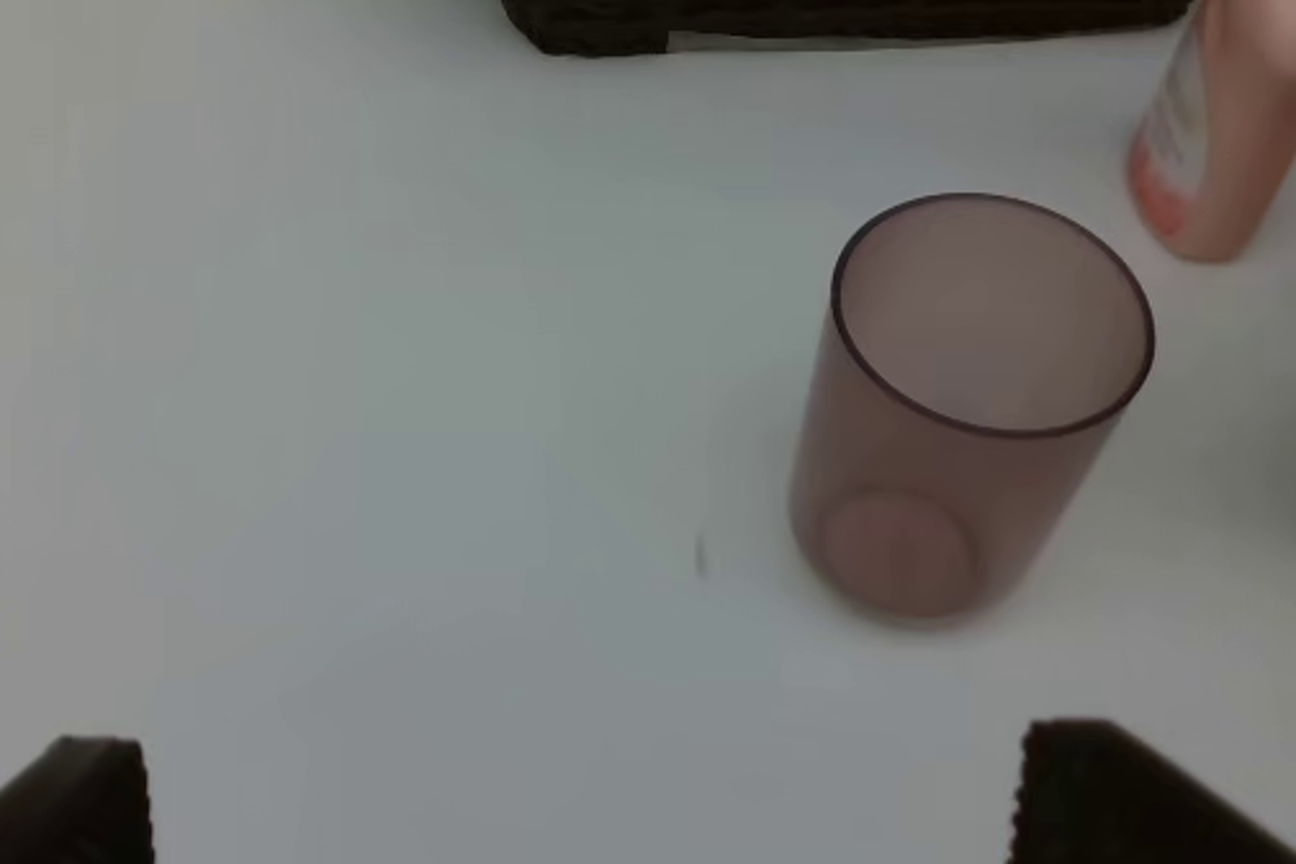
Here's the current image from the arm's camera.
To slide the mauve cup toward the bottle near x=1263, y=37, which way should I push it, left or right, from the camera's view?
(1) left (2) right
(2) right
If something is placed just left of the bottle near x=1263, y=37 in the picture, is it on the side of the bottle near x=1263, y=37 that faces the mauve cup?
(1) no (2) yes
(2) yes
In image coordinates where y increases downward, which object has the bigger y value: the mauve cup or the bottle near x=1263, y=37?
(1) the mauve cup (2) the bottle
(1) the mauve cup
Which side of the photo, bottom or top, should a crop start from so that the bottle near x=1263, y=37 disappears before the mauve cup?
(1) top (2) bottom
(1) top
